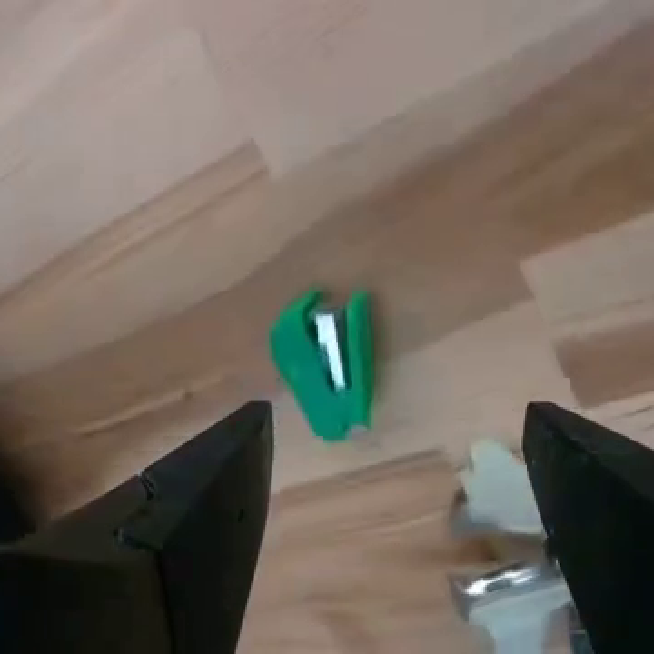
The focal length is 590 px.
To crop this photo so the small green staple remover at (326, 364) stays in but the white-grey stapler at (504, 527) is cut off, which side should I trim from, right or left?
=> Right
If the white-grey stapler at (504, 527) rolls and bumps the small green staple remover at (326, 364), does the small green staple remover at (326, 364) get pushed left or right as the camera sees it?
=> Left
